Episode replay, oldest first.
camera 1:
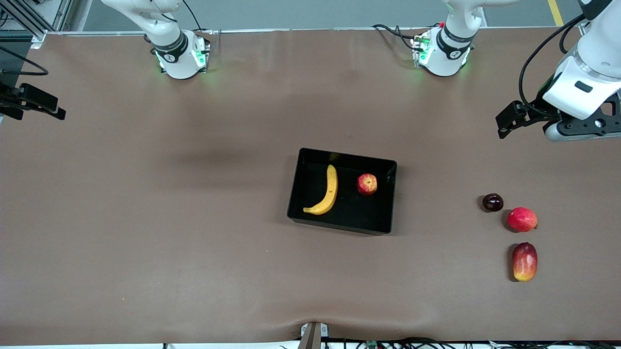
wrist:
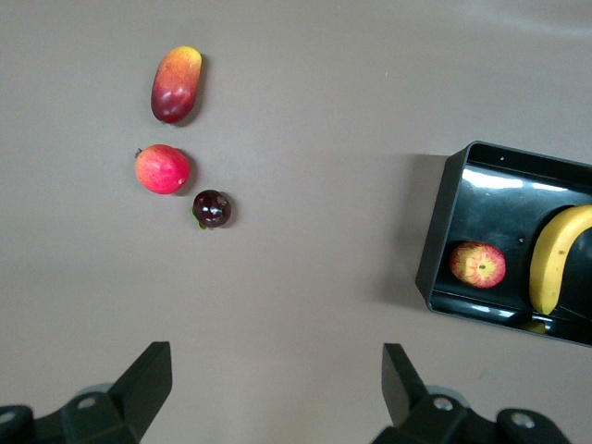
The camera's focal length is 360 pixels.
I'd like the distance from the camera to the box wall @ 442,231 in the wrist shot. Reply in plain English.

Maybe 51.0 cm.

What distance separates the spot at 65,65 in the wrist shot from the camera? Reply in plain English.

Maybe 59.7 cm.

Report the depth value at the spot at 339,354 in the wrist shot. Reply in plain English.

Depth: 61.8 cm.

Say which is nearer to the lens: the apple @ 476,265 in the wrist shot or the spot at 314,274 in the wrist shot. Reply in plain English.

That's the apple @ 476,265 in the wrist shot.

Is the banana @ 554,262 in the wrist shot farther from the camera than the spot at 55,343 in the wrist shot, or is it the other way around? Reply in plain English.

The spot at 55,343 in the wrist shot is more distant.

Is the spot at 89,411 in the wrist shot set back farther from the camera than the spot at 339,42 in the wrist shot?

no

